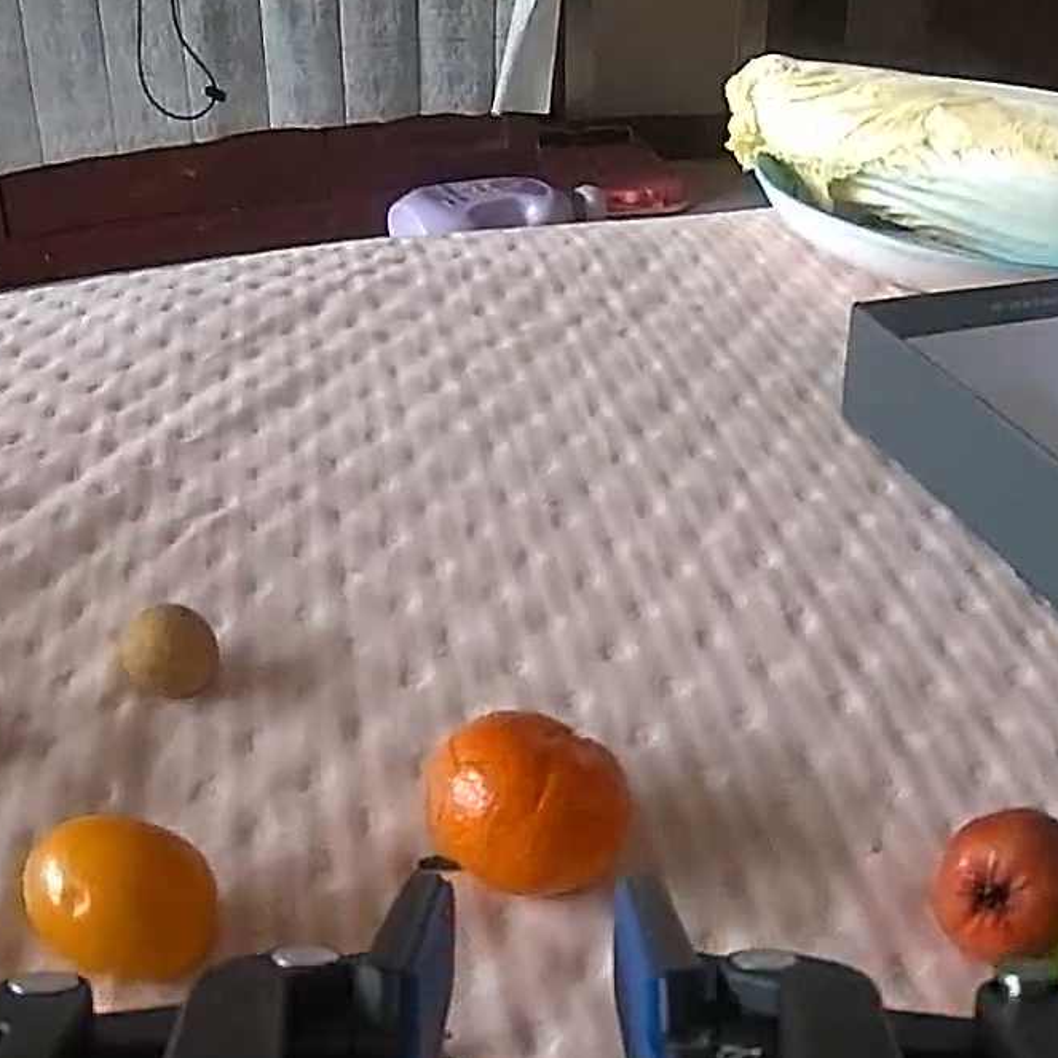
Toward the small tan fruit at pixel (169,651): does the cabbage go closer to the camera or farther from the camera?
closer

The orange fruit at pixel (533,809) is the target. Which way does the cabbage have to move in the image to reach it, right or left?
left

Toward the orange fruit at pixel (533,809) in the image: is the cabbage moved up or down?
down

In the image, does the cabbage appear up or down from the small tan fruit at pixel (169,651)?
up

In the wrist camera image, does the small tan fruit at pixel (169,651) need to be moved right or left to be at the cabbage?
right

